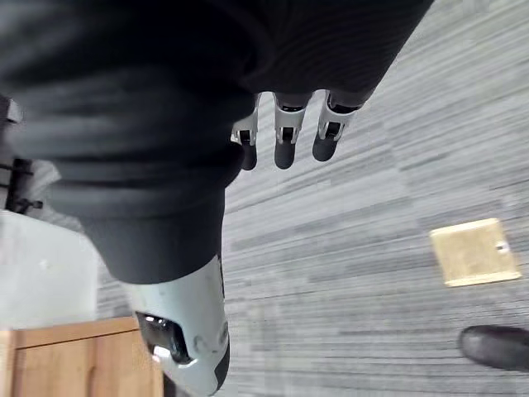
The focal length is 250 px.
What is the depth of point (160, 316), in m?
0.063
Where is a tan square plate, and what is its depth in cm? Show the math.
Pixel: (473, 251)
Endpoints: (469, 222), (481, 283)
Apparent size = √((481 - 469)² + (283 - 222)²) = 62 px
True size ≈ 11.6 cm
Distance = focal length × true size / apparent size = 250 × 11.6 / 62 = 46.8 cm
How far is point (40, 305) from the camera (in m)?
0.966
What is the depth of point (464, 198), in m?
0.500
